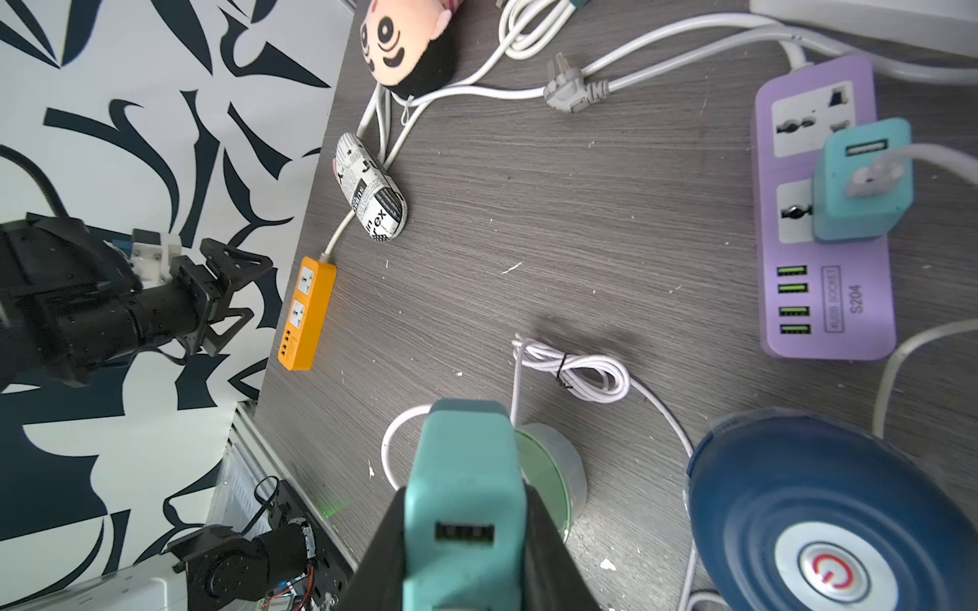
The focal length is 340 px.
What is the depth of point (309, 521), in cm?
47.7
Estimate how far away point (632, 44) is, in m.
0.286
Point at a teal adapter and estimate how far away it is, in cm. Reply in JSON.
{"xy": [459, 444], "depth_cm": 8.5}
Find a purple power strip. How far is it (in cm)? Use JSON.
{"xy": [826, 296], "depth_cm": 18.4}
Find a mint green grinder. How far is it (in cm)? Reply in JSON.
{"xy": [546, 472], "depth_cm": 22.2}
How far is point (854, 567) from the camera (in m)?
0.116
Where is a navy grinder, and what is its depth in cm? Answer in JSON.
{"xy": [826, 502], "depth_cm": 12.2}
